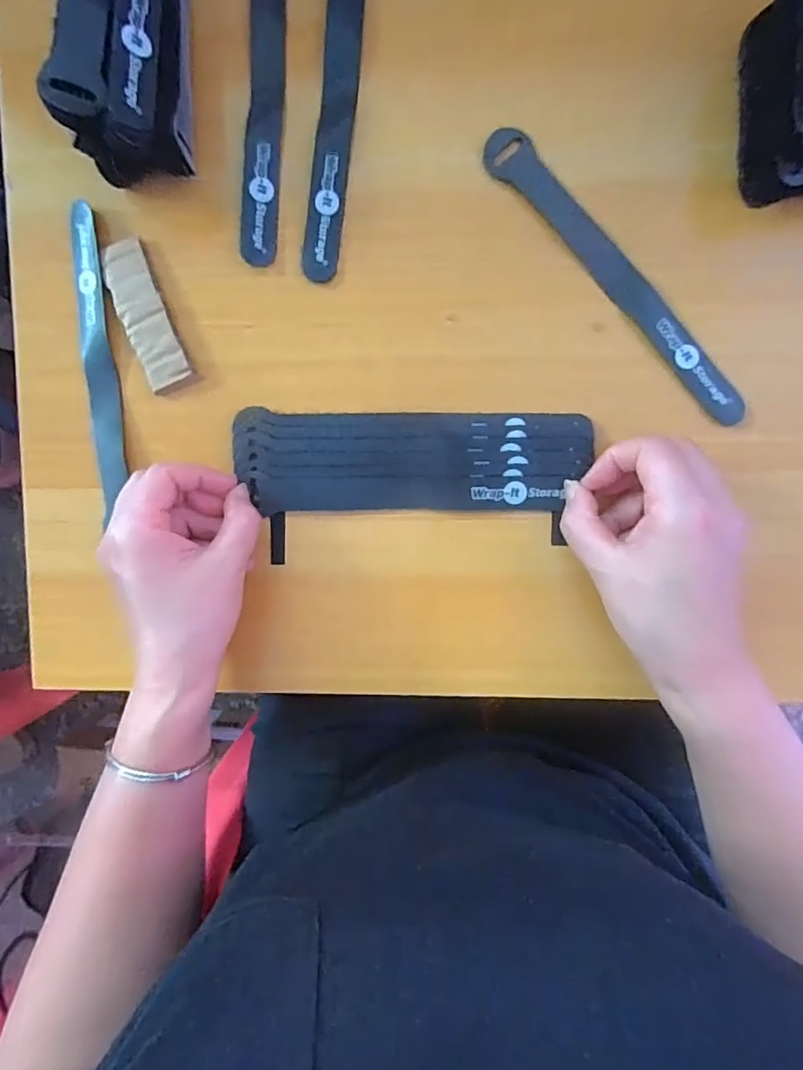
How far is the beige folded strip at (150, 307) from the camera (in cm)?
32.0
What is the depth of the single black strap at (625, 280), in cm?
30.1
